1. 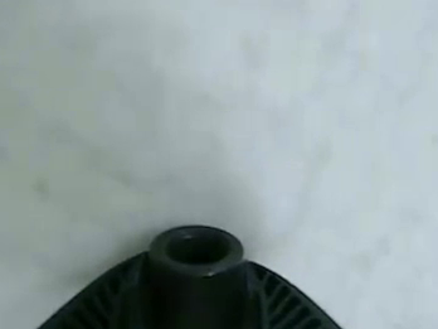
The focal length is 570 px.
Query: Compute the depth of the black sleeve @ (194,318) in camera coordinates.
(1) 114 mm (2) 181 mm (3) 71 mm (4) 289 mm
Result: 1
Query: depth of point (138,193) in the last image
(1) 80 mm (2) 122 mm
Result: 2
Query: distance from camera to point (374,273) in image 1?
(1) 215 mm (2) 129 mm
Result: 2
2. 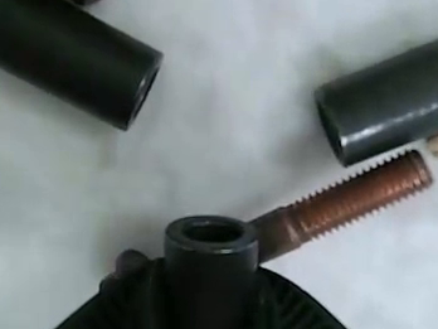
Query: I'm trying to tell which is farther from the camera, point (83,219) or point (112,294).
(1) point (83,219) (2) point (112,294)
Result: 1
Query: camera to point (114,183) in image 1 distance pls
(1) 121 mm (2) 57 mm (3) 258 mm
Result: 1
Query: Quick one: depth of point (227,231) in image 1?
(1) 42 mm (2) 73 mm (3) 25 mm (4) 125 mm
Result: 4
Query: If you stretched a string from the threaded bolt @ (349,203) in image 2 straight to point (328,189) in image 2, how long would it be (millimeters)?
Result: 6 mm
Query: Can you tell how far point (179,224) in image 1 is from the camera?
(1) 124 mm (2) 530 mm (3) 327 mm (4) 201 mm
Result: 1
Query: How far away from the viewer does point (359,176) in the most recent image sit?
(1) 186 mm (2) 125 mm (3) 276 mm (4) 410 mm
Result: 2
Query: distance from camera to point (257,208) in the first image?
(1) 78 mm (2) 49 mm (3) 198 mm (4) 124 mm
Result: 4
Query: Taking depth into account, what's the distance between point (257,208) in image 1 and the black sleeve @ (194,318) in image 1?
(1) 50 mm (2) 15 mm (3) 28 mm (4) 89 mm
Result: 3
